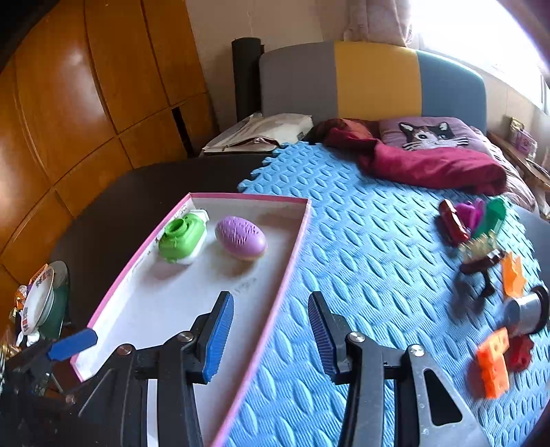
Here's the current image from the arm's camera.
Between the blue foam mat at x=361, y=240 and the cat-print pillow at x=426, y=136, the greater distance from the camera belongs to the cat-print pillow.
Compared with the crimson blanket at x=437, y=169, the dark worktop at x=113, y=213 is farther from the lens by 20.2 centimeters.
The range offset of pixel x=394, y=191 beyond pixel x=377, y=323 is 12.1 centimeters.
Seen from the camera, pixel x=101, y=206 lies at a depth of 53.9 centimeters.
